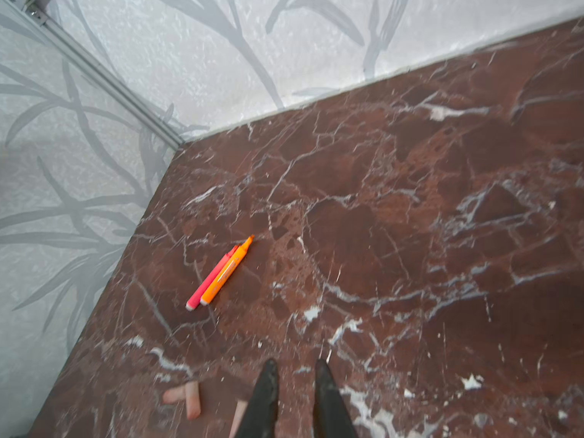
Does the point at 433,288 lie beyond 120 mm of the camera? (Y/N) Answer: Y.
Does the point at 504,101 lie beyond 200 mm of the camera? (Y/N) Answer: Y.
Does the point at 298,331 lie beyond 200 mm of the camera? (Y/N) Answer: Y.
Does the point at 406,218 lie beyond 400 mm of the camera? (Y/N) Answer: N.
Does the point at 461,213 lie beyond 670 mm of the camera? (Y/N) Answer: N.
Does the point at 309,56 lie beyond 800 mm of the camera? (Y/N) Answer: N.
